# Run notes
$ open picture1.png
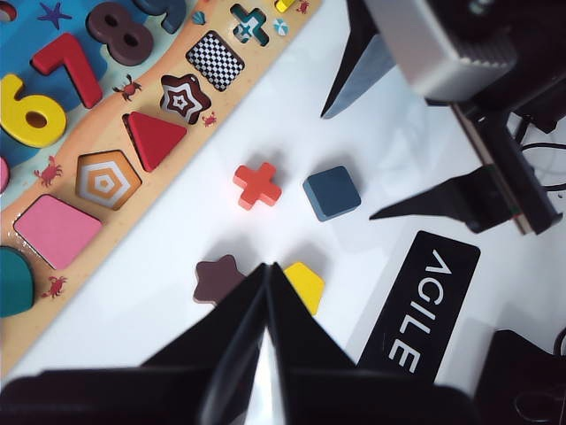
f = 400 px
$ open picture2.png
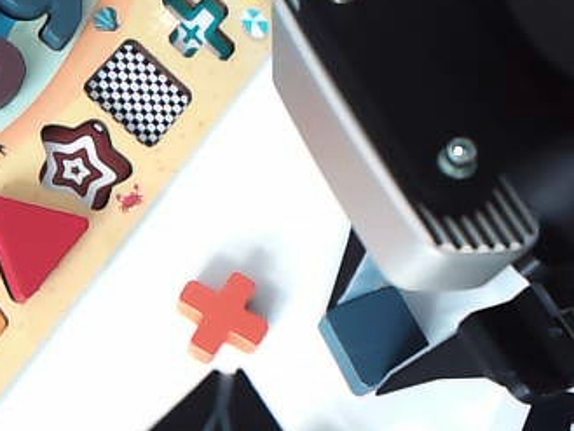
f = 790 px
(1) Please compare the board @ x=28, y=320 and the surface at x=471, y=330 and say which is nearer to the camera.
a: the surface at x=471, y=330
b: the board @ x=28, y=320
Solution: a
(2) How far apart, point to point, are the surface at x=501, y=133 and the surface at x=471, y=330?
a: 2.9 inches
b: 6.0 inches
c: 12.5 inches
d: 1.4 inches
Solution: a
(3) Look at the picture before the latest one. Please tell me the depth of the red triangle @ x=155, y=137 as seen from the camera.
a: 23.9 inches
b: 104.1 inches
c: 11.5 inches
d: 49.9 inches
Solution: c
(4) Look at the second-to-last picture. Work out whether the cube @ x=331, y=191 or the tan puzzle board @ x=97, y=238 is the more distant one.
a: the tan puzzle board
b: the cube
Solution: b
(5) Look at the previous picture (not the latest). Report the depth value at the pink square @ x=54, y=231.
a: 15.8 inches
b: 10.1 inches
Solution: b
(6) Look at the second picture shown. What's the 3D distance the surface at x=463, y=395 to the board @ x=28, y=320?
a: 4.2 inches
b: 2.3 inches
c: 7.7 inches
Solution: c
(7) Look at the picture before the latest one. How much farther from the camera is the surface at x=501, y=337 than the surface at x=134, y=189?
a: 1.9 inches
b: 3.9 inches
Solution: b
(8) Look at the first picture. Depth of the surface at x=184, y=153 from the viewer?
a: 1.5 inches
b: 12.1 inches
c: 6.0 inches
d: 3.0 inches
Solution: b
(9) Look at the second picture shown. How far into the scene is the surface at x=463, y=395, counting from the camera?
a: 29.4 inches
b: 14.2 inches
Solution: b
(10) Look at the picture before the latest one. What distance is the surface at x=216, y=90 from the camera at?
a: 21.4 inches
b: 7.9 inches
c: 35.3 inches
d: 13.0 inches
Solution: d
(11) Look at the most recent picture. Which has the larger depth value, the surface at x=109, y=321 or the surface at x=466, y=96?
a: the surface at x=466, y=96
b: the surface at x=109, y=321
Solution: b
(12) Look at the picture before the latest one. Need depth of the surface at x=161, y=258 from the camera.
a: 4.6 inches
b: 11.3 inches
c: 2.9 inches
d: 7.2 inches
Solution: b
